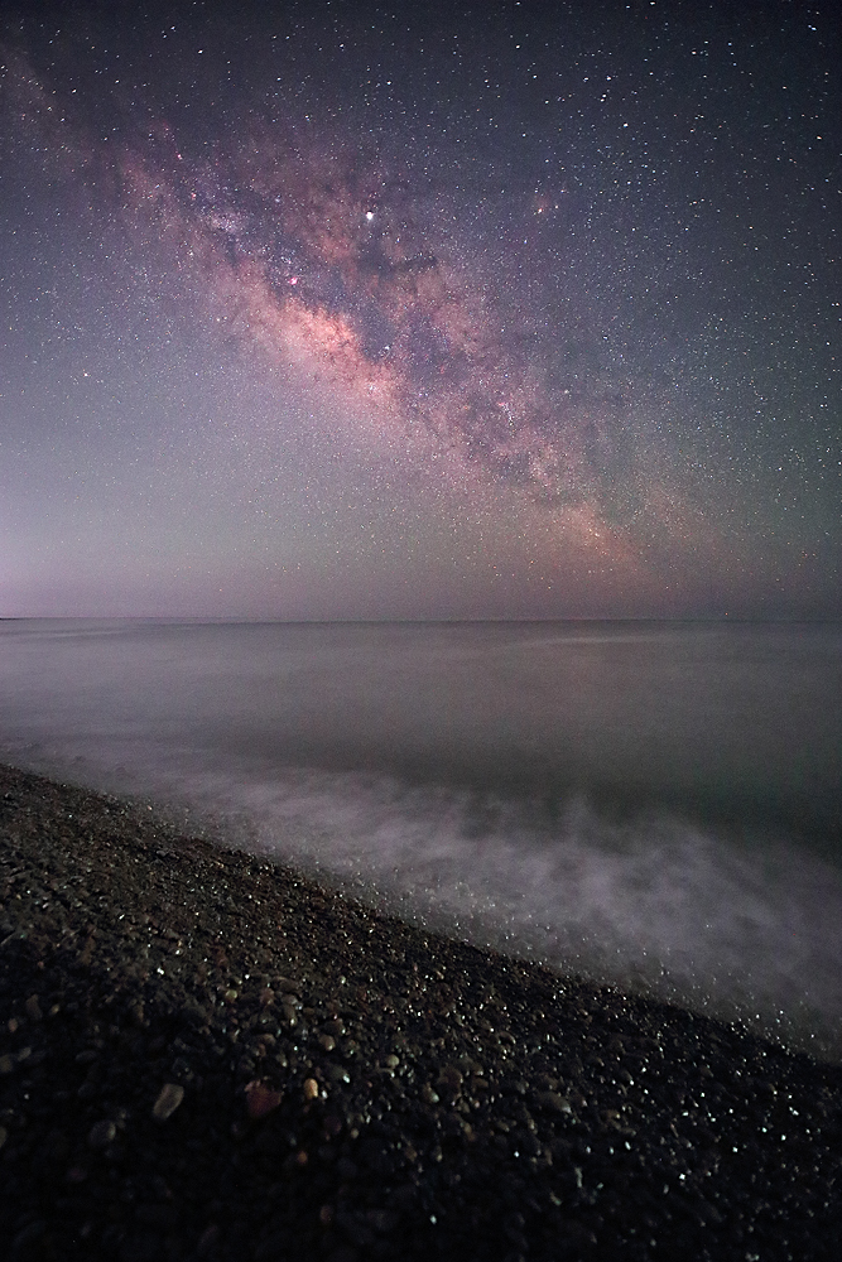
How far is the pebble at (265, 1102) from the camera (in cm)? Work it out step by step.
Opposite edges: (258, 1080), (258, 1119)
Real span ≈ 16.8 cm
Span in pixels = 1119 - 1080 = 39 px
Focal length ≈ 510 px
Depth = focal length × real span / span in pixels = 510 × 16.8 / 39 = 219.7 cm
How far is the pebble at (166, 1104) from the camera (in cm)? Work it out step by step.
Opposite edges: (177, 1084), (158, 1121)
Real span ≈ 17.4 cm
Span in pixels = √((177 - 158)² + (1121 - 1084)²) = 42 px
Depth = focal length × real span / span in pixels = 510 × 17.4 / 42 = 211.3 cm
